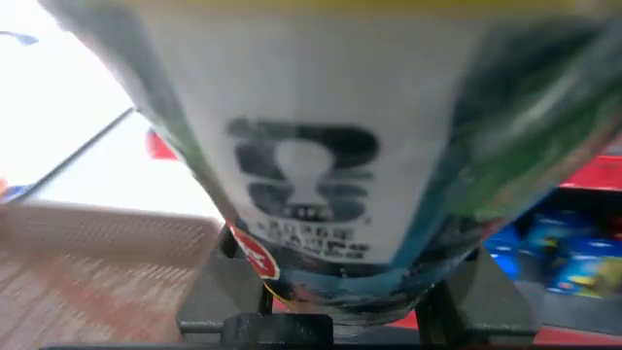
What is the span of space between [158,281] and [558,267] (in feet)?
2.637

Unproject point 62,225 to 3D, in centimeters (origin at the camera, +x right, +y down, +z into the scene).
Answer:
(-34.2, 6.6, 44.1)

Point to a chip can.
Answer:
(321, 146)

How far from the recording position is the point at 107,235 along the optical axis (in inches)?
17.08

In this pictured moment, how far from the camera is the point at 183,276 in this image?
414 millimetres

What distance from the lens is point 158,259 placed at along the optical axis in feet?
1.421

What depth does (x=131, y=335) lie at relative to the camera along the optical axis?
36.6 cm

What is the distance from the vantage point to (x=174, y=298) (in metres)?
0.392

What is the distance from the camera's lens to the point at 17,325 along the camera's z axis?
381 mm

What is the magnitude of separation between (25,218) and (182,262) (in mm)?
235

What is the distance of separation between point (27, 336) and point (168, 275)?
0.529ft

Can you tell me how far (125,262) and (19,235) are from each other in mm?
175

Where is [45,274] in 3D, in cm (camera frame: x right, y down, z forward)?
(-35.6, 13.1, 42.9)

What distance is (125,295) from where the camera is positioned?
40.0cm

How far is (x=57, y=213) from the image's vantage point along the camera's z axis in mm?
433
